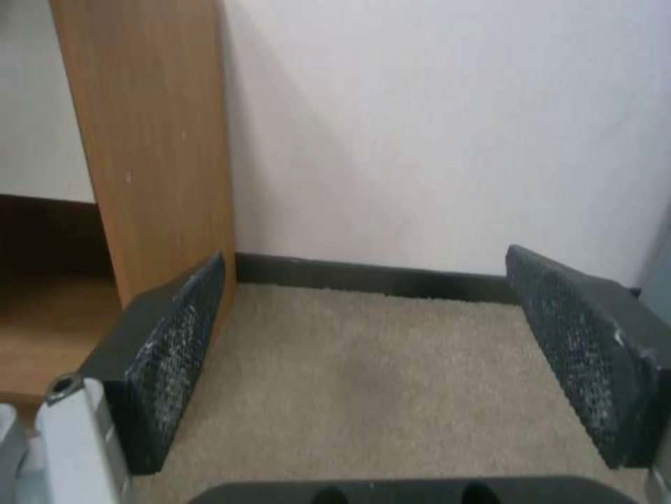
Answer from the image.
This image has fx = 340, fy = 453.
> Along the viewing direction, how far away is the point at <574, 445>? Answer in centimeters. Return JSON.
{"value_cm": 52.1}
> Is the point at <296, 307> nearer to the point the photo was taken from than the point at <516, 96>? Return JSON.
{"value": false}
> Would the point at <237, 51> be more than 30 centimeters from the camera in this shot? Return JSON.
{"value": true}
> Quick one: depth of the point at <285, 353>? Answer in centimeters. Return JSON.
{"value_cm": 60.6}
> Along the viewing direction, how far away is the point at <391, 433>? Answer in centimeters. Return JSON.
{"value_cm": 51.0}
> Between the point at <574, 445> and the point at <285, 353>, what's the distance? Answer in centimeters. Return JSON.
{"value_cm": 47.5}
